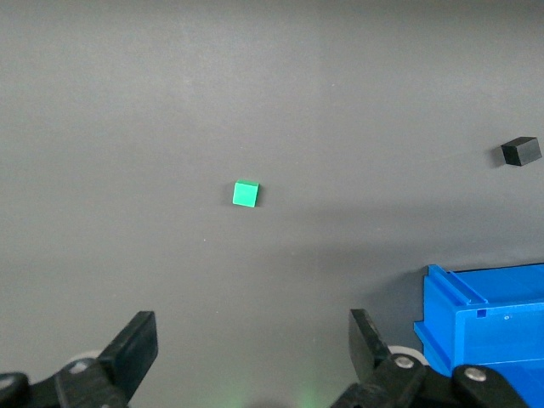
Horizontally speaking, is the black cube seen at <522, 150> between the green cube seen at <246, 189> and the left edge of the image? Answer: no
Which way would you flick the green cube seen at <246, 189>, left or right from the camera's view, to widen its gap to the black cube seen at <522, 150>? Answer: left
